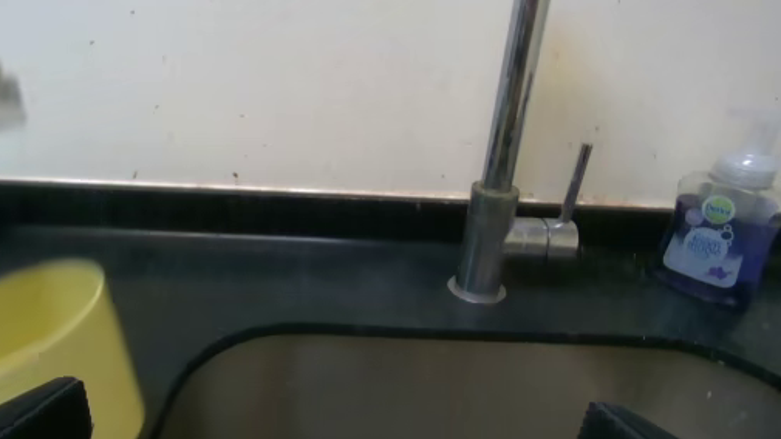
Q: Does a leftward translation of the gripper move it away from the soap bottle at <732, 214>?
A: yes
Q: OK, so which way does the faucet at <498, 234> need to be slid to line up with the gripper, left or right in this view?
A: left
